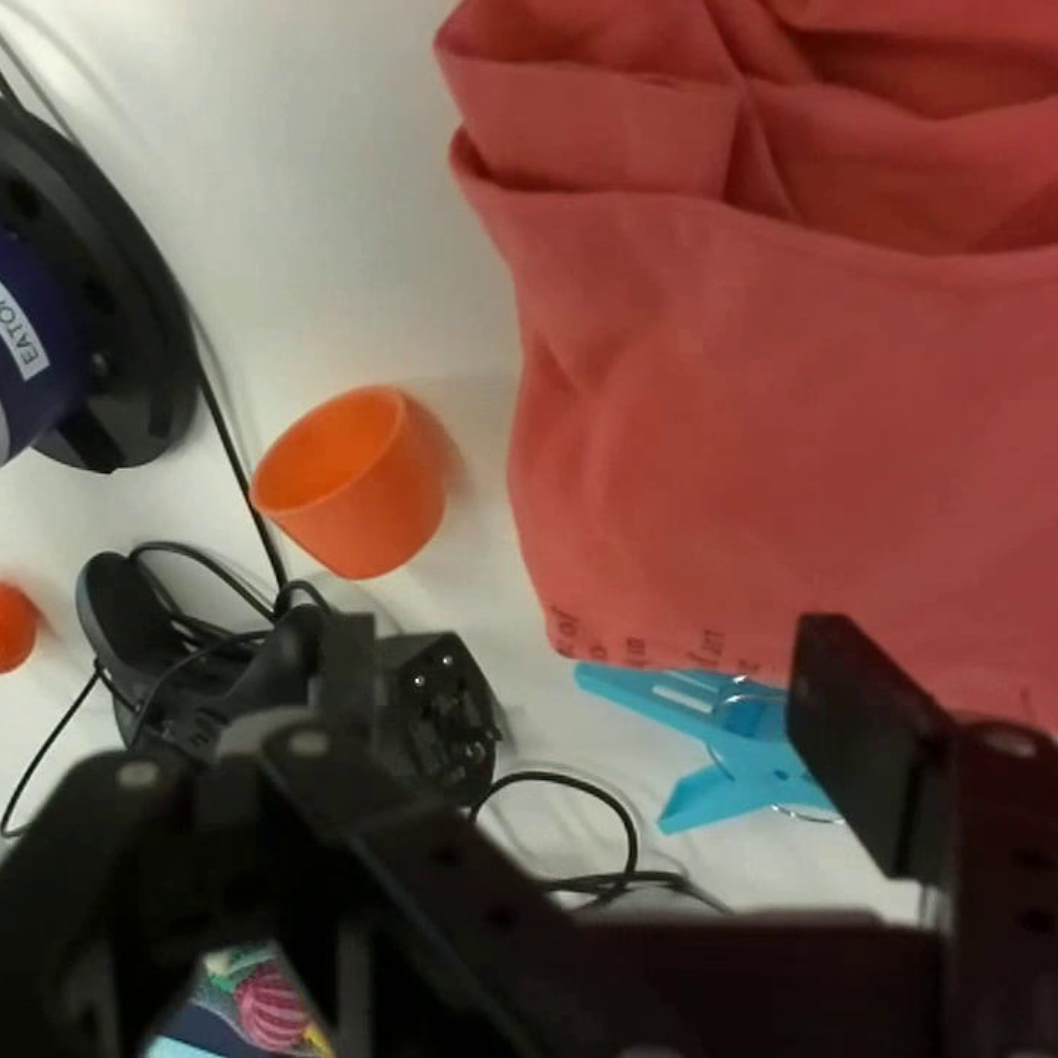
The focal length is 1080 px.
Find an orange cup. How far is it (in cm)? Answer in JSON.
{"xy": [350, 472], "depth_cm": 35.2}
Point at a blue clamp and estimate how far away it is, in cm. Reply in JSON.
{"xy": [716, 707], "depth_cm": 33.7}
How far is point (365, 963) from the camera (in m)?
0.101
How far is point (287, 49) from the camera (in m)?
0.292
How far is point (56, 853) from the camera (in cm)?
10.2
